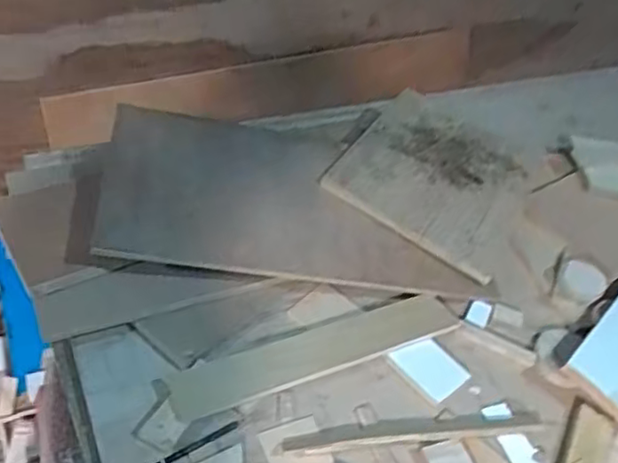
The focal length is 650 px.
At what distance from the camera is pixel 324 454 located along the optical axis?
722 millimetres

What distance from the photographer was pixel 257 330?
858 mm

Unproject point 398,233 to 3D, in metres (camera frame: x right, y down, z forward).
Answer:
(0.126, 0.003, 0.920)

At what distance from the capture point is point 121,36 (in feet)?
4.788

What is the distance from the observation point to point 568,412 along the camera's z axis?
81.5cm

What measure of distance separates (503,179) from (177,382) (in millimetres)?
615

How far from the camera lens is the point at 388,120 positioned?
1.096m

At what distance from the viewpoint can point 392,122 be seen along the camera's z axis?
3.577ft

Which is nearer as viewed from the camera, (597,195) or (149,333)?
(149,333)

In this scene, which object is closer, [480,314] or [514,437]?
[514,437]

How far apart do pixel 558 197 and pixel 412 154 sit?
0.879 feet

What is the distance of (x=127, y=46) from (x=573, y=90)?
0.985 meters

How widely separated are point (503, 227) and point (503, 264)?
6.8 centimetres

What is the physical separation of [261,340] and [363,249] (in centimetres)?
18.6

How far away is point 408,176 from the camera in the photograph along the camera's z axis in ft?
3.262

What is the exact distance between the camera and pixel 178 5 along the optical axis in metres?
1.528

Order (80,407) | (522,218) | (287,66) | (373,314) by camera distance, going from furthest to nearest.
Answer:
(287,66) → (522,218) → (373,314) → (80,407)

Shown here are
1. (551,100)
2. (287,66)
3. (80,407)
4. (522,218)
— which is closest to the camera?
(80,407)

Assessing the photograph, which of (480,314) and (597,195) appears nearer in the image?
(480,314)

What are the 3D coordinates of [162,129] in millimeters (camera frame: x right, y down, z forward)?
(-213, -148, 952)

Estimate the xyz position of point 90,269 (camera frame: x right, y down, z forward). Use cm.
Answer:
(-27.7, 4.8, 82.7)

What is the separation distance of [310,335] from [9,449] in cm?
96.8

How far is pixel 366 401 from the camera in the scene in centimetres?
79.4
